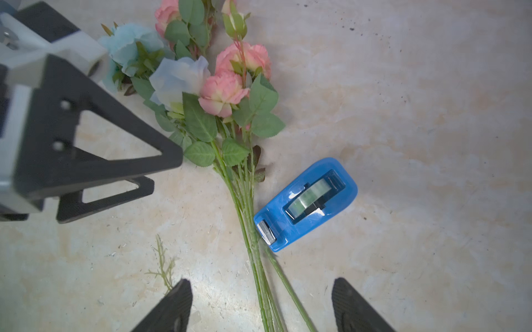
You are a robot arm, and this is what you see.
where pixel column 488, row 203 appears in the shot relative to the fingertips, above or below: above
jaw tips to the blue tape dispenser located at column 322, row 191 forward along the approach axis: 3.8 in
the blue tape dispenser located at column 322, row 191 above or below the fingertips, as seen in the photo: above
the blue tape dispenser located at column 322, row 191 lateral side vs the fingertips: right
